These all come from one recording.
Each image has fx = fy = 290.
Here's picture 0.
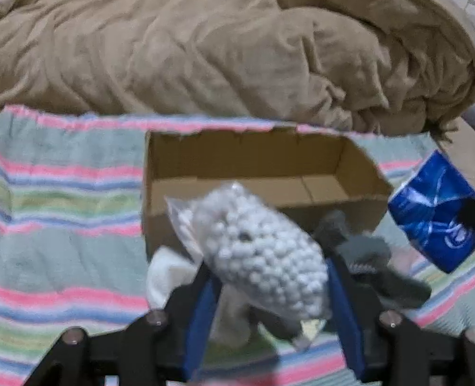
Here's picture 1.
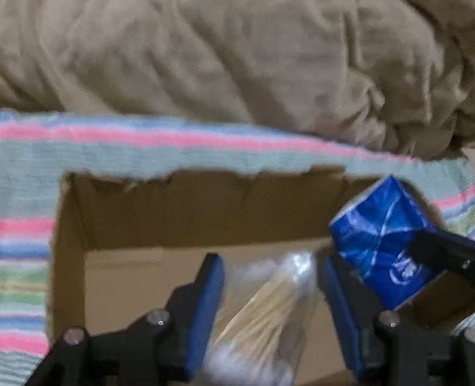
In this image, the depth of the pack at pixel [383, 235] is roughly 6.3 inches.
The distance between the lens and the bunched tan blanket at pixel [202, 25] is 9.7 inches.
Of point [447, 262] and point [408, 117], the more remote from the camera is point [408, 117].
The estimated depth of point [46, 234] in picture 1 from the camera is 6.8 inches.
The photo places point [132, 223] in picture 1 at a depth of 6.6 inches.
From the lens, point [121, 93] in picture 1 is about 10.2 inches away.
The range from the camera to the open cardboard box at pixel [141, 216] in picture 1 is 6.6 inches.
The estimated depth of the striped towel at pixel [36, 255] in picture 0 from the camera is 9.2 inches.
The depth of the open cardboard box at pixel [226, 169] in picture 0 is 13.9 inches.
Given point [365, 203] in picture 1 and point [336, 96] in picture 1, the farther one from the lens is point [336, 96] in picture 1.
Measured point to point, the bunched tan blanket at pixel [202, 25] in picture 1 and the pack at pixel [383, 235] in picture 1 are 9.5 inches apart.
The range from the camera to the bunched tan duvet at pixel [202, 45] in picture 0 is 16.7 inches.
